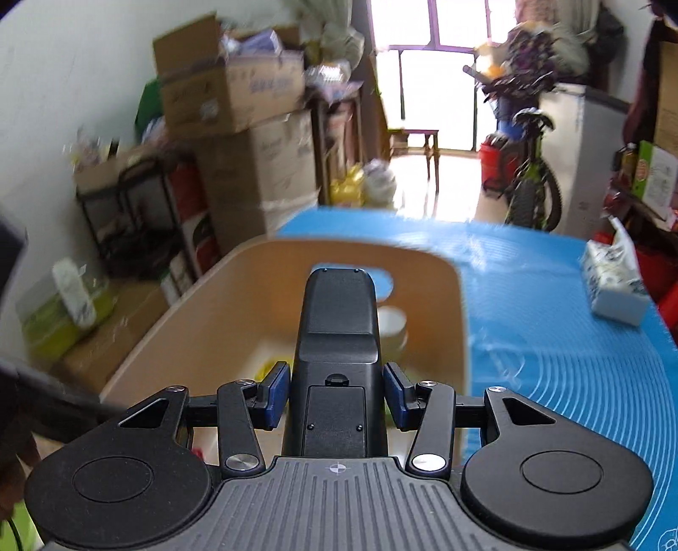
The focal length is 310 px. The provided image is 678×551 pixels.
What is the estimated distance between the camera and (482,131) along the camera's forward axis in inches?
100.33

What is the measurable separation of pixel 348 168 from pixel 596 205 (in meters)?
1.375

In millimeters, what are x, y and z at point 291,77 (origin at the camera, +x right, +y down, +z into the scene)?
(-165, -767, 903)

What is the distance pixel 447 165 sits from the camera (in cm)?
250.2

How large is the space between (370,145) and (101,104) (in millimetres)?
1654

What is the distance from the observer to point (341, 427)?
93mm

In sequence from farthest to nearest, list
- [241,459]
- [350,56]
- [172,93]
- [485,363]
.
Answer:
1. [350,56]
2. [172,93]
3. [485,363]
4. [241,459]

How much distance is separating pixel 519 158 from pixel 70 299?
1.813m

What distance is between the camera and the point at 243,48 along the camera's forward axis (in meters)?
0.750

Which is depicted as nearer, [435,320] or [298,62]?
[435,320]

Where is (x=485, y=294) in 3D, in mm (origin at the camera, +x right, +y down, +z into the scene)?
(195, -4, 388)

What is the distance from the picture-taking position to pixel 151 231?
3.297 feet

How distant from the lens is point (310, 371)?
11.6 cm

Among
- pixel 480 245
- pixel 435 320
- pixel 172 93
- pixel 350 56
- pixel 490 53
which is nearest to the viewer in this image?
pixel 435 320

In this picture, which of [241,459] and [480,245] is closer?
[241,459]

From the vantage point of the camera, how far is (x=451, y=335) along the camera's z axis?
0.712ft

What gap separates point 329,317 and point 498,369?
236 millimetres

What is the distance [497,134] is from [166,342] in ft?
7.384

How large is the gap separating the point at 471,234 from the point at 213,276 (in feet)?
1.432

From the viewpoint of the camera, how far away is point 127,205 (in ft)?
2.452

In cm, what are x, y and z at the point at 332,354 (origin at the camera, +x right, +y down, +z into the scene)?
(-0.3, 2.2, 12.3)

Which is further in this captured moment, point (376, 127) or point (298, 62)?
point (376, 127)

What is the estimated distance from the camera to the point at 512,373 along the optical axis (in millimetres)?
285
